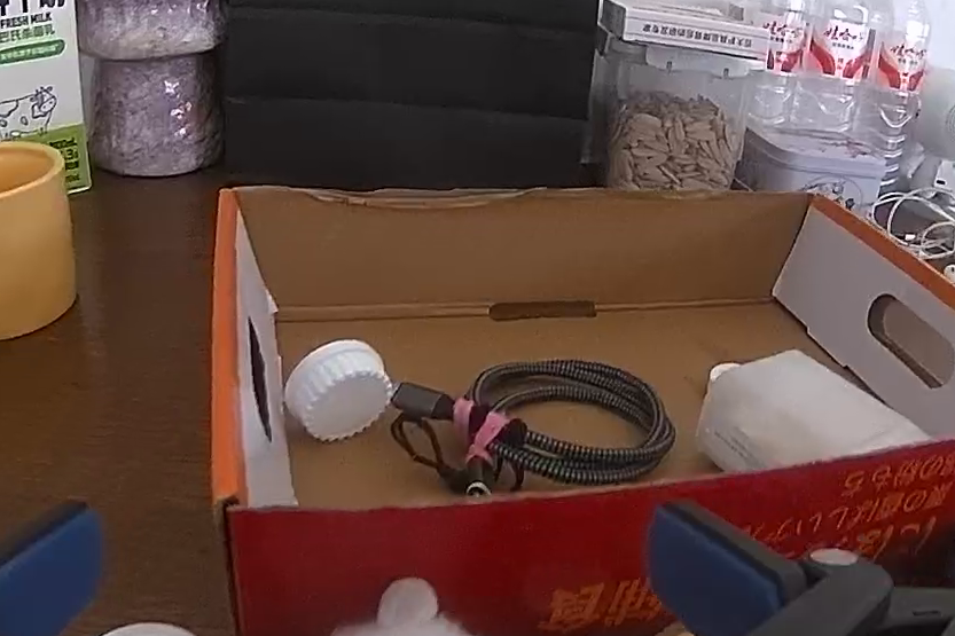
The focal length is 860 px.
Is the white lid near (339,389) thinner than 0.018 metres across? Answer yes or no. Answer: no
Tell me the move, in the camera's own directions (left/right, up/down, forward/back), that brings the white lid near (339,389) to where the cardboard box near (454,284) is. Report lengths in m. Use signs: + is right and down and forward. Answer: (0.053, -0.041, 0.111)
